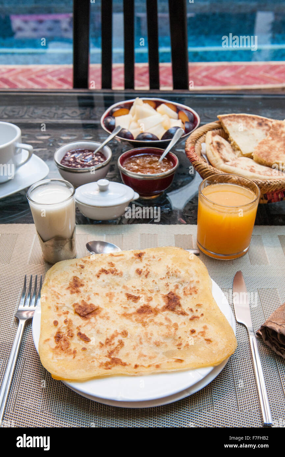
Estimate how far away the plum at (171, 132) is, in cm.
82.3
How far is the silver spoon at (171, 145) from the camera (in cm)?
80.7
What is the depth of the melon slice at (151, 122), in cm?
84.4
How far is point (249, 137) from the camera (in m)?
0.834
